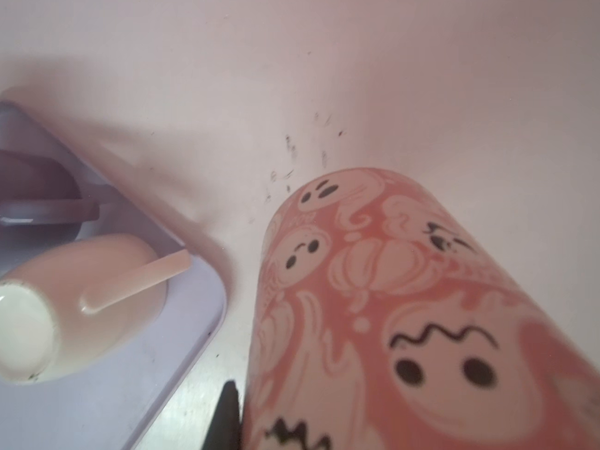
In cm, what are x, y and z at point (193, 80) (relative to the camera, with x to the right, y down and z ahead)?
(-8.7, -10.9, 23.7)

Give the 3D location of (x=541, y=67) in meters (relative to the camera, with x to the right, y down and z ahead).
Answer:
(0.162, -0.101, 0.243)

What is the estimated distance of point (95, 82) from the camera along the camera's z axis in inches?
9.22

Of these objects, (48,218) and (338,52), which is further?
(338,52)

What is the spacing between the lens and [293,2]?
235mm

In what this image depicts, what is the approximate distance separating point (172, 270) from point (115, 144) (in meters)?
0.122

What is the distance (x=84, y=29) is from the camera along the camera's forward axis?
23.2cm

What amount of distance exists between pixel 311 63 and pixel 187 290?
19.3 centimetres

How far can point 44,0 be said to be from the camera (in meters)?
0.229

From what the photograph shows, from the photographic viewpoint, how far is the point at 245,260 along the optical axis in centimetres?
24.6

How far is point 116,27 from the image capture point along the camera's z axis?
23.2 cm

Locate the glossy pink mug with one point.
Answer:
[447, 328]

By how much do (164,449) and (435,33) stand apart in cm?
37.7

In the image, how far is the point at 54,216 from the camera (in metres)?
0.179

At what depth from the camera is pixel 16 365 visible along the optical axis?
0.464 feet

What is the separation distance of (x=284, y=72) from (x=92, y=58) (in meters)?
0.161

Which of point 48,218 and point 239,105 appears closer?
point 48,218

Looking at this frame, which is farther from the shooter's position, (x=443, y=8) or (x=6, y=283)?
(x=443, y=8)
